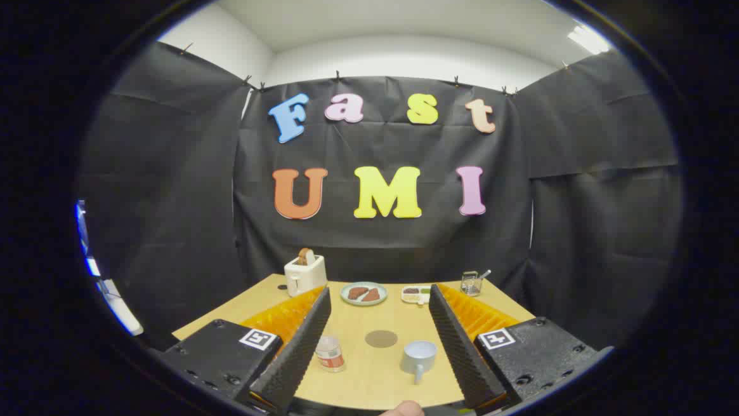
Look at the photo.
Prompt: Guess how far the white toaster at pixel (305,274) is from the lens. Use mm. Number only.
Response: 734

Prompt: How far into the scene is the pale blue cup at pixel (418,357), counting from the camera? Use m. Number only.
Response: 0.318

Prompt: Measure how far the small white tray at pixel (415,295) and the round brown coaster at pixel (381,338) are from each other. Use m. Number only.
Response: 0.330

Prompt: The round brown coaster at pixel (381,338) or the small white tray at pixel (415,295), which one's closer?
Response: round brown coaster

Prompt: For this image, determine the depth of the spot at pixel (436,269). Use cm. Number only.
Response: 103.3

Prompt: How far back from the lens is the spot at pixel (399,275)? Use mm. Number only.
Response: 1027

